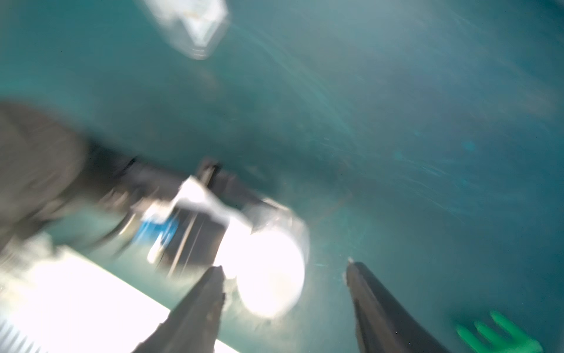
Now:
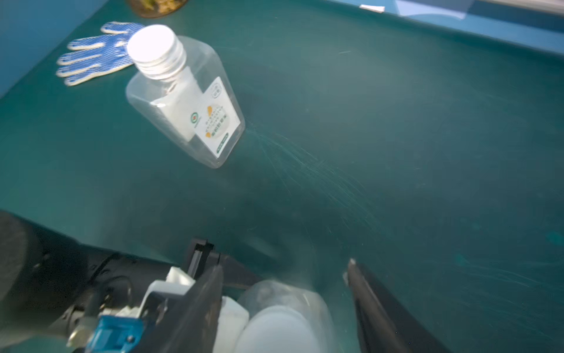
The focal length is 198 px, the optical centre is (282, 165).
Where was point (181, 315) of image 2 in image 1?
on the gripper
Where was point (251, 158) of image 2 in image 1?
[236, 55]
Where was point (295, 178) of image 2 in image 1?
[276, 79]
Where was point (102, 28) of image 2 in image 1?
out of view
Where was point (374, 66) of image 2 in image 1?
out of view
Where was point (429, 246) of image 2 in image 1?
[377, 144]
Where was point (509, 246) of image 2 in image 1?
[434, 149]
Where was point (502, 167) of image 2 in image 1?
[451, 89]
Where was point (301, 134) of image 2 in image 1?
[286, 37]
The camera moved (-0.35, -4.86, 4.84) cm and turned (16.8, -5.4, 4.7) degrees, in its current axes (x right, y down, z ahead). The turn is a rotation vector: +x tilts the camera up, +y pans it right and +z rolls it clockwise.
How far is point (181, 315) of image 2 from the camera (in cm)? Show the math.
In image 1: it moves with the camera, so can't triangulate
Depth by eye ≈ 6.4 cm
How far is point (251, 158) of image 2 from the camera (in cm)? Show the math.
In image 1: (236, 55)
Lens distortion: small, but non-square pixels can throw off triangulation
Depth by eye ≈ 30.5 cm
